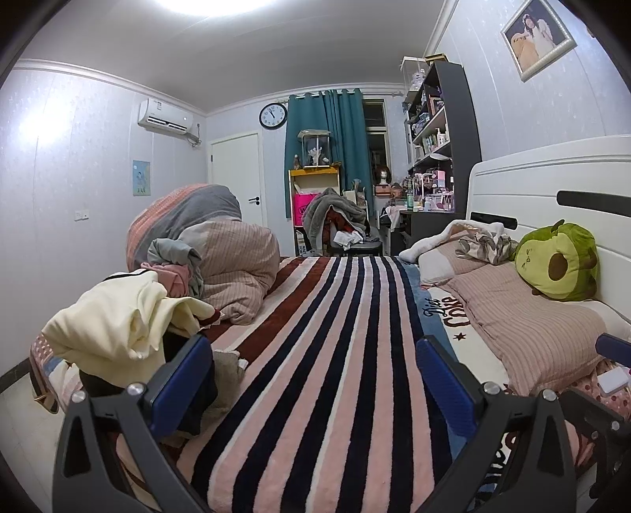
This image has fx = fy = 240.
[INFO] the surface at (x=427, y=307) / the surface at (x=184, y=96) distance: 362 centimeters
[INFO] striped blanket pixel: (x=327, y=354)
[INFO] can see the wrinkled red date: No
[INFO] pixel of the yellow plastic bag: Not found
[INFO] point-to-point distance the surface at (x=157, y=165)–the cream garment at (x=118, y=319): 294 centimeters
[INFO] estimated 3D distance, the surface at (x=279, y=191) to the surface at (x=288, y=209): 29 centimeters
